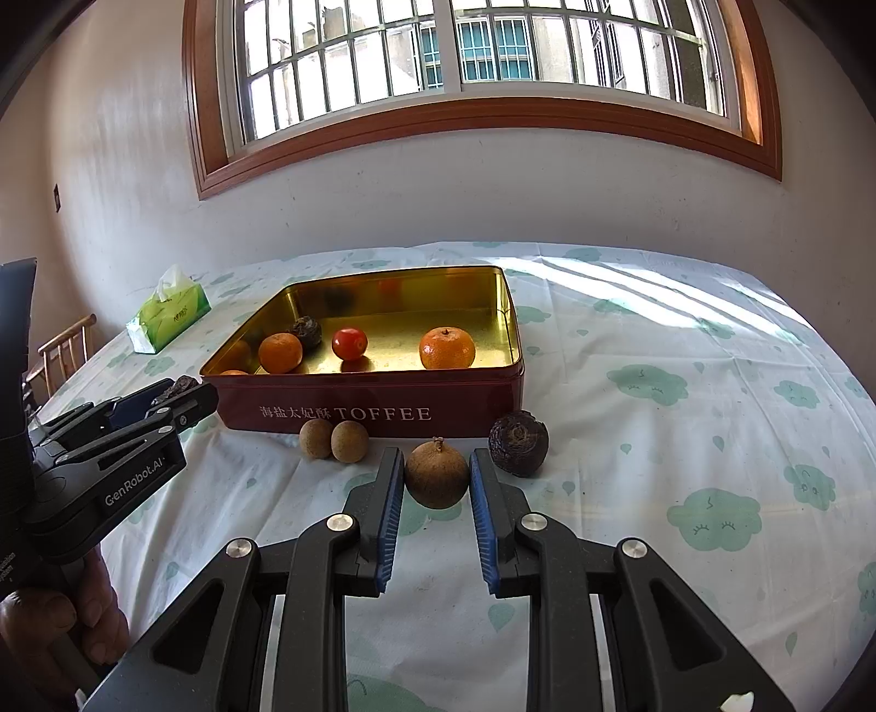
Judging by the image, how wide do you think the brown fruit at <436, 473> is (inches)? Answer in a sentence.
Edge to edge, the brown fruit at <436, 473> spans 0.9 inches.
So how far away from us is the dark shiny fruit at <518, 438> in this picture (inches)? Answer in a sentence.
The camera is separated from the dark shiny fruit at <518, 438> by 6.9 inches.
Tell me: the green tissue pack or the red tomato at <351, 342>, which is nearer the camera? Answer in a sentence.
Depth-wise, of the green tissue pack and the red tomato at <351, 342>, the nearer is the red tomato.
